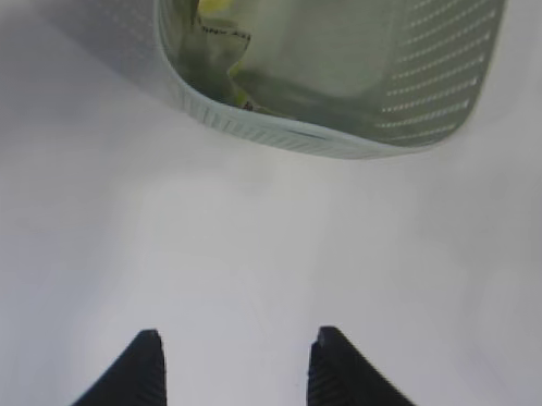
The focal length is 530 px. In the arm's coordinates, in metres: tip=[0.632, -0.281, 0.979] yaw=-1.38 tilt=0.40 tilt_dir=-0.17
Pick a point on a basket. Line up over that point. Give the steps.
Basket: pixel (325, 132)
Spot straight below the gripper: (181, 259)
Offset right in the picture ≈ 0.056 m
Offset up in the picture ≈ 0.062 m
Picture right, in the arm's axes = (cos(yaw), sin(yaw)) = (cos(-1.38), sin(-1.38)) = (0.190, -0.982)
Picture up, in the arm's axes = (-sin(yaw), cos(yaw)) = (0.982, 0.190)
Move = offset right · picture right + offset up · picture up = 0.056 · (0.190, -0.982) + 0.062 · (0.982, 0.190) = (0.072, -0.043) m
Goal = tip + move = (0.632, -0.281) + (0.072, -0.043) = (0.704, -0.324) m
Length of the move = √(0.072² + (-0.043)²) = 0.084 m
Lined up before moving (within 0.02 m)? 0.084 ≥ 0.02, so no
